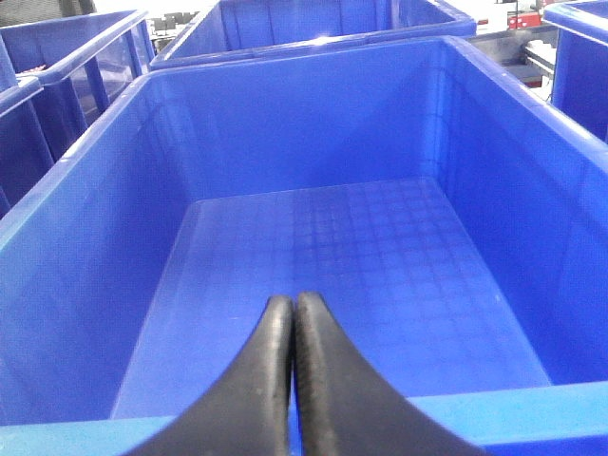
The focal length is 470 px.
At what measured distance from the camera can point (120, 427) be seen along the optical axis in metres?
0.161

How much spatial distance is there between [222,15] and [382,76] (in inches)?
25.26

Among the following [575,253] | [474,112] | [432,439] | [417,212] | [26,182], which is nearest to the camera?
[432,439]

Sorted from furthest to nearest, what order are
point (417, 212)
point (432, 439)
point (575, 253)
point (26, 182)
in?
point (26, 182) > point (417, 212) > point (575, 253) > point (432, 439)

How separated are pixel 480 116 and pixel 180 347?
314mm

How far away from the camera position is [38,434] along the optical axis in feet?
0.540

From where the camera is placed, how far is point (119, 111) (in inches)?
16.48

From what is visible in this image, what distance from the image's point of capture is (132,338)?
376 mm

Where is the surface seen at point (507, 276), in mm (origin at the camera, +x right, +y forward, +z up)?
(164, 365, -54)

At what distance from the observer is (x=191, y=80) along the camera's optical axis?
49.5 centimetres

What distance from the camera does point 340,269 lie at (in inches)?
17.15

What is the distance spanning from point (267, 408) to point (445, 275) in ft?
1.181

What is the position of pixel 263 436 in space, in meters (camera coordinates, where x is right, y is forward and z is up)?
(-0.004, 0.063, -0.031)

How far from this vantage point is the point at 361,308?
1.287ft

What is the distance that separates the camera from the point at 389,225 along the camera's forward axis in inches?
18.99

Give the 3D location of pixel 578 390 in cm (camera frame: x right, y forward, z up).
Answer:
(8.9, 14.8, -5.7)

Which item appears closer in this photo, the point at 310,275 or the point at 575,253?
the point at 575,253

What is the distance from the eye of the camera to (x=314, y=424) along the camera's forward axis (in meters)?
0.068

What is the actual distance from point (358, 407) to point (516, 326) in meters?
0.321

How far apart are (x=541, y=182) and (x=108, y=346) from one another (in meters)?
0.320

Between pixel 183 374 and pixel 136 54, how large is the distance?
74.4 centimetres

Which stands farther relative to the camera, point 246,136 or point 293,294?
point 246,136

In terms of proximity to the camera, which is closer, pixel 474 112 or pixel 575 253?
pixel 575 253
